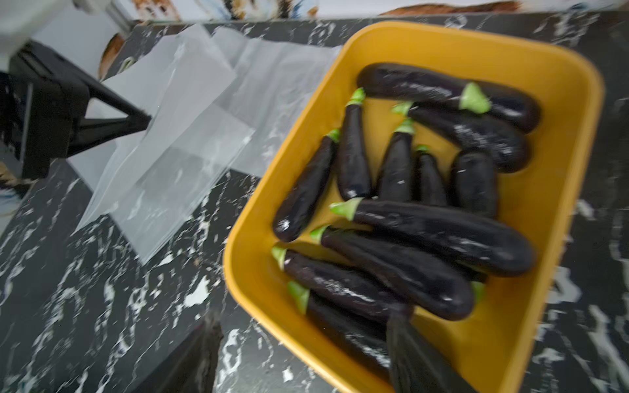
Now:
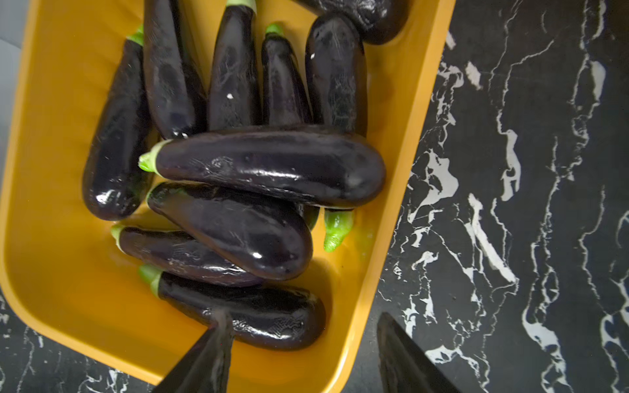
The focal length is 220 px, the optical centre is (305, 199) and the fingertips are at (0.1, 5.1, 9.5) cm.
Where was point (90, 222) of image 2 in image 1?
[264, 238]
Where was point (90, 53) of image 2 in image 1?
[308, 139]
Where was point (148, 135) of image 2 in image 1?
[321, 195]
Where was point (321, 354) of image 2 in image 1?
out of view
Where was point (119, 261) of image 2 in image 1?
[271, 273]
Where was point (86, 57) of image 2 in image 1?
[305, 141]
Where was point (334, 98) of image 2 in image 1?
[477, 199]
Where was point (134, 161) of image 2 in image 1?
[310, 208]
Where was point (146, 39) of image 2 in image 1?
[343, 139]
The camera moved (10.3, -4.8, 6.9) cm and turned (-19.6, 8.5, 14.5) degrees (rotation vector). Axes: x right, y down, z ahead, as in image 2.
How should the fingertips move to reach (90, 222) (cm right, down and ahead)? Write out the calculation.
Match in image 1: (264, 238)
Lens distortion: small
With the camera's turn undone = (264, 238) rotated by (19.6, -8.5, -14.5) degrees = (232, 176)
Disparity in x = 232 - 90 = 142 px
Pixels from centre = 232 - 305 = -73 px
Depth = (focal length * move right - pixels from centre * move ahead) / disparity = (220 * 10.3 - (-73) * 6.9) / 142 = (2266 - (-503.7)) / 142 = 2769.7 / 142 = 19.5 cm
Right of the camera = (x - centre x) * depth / focal length = (90 - 305) * 19.5 / 220 = -19.1 cm
Down from the camera = (y - centre y) * depth / focal length = (222 - 199) * 19.5 / 220 = 2.0 cm
From the fingertips = (right, down, depth) - fingertips = (-19.1, 2.0, 19.5) - (0.1, 5.1, 9.5) = (-19.2, -3.1, 10.0) cm
Between the fingers? no
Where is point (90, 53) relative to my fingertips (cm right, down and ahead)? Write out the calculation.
Match in image 1: (308, 139)
Lens distortion: small
With the camera's turn undone = (308, 139) rotated by (19.6, -8.5, -14.5) degrees = (244, 51)
Disparity in x = 244 - 90 = 154 px
Pixels from centre = 244 - 305 = -61 px
Depth = (focal length * move right - pixels from centre * move ahead) / disparity = (220 * 10.3 - (-61) * 6.9) / 154 = (2266 - (-420.9)) / 154 = 2686.9 / 154 = 17.4 cm
Right of the camera ≈ -17.0 cm
Down from the camera ≈ -10.8 cm
From the fingertips = (right, down, depth) - fingertips = (-17.0, -10.8, 17.4) - (0.1, 5.1, 9.5) = (-17.1, -15.9, 7.9) cm
Between the fingers? no
